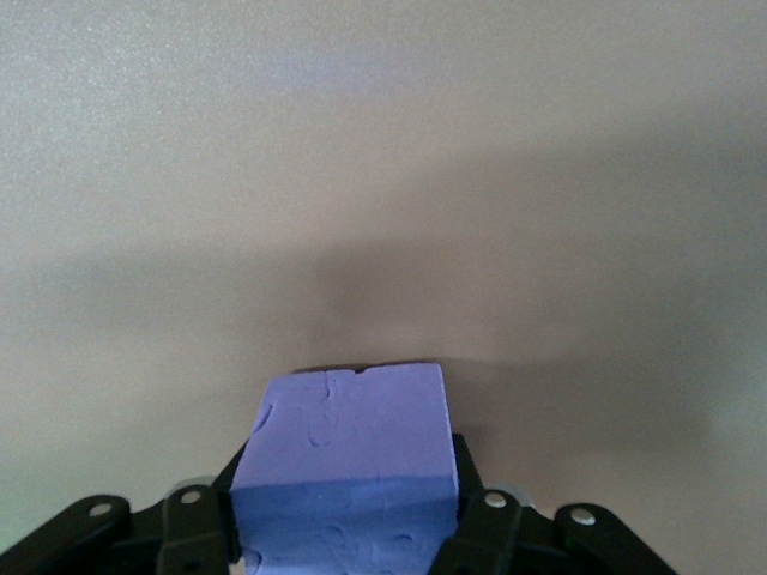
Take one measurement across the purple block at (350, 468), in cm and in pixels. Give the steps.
Physical size ≈ 5.5 cm
Endpoints: (237, 468), (454, 468)
Size in pixels = 454 - 237 = 217 px
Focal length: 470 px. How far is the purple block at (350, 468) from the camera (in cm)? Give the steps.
Distance from the camera = focal length * physical size / size in pixels = 470 * 5.5 / 217 = 11.9 cm
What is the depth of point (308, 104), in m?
0.14
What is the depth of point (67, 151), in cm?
14.4
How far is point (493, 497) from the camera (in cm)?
11.3
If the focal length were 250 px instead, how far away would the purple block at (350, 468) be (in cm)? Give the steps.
Distance from the camera = focal length * physical size / size in pixels = 250 * 5.5 / 217 = 6.3 cm
